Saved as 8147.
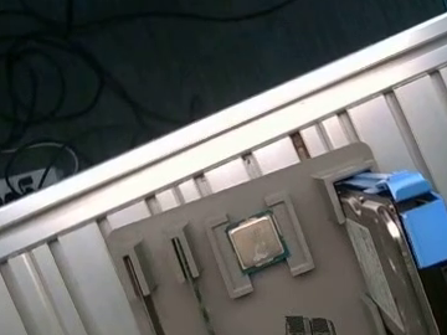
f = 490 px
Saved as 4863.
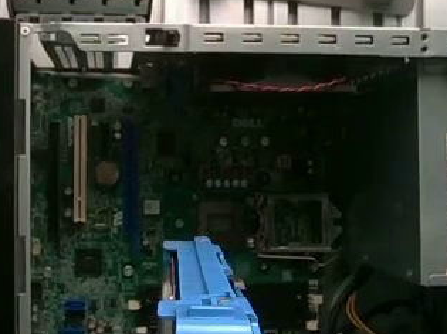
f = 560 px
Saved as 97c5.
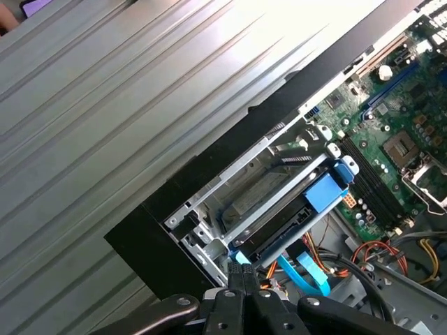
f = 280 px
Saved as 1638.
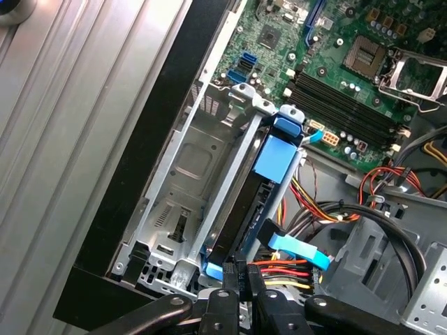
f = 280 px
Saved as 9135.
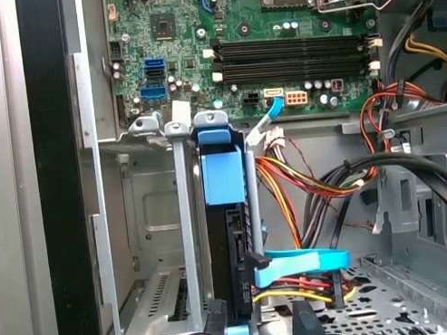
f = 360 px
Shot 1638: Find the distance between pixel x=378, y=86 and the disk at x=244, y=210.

255 millimeters

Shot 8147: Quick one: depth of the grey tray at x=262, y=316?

364 millimeters

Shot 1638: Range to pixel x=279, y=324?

86 millimeters

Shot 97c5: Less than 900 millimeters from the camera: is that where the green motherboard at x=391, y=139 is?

yes

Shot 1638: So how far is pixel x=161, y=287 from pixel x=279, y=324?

105 millimeters

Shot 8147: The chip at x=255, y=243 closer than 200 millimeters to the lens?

no

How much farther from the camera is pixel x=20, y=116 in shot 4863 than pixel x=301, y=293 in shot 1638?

126 millimeters

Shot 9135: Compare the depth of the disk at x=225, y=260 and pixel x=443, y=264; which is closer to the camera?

the disk at x=225, y=260

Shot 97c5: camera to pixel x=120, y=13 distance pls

353 millimeters

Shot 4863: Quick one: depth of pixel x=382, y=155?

404 millimeters

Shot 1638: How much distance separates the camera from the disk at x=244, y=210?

188 millimeters

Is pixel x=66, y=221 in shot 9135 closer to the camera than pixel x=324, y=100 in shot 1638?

yes

